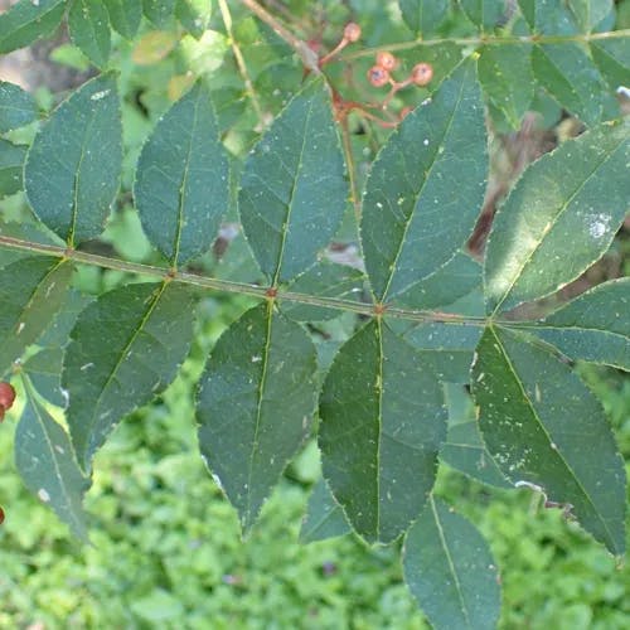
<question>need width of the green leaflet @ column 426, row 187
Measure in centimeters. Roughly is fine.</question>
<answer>2 centimetres</answer>
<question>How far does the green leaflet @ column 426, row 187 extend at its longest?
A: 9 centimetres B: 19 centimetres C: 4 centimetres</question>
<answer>C</answer>
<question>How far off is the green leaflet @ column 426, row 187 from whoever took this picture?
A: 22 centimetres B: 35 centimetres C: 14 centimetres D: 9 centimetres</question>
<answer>A</answer>
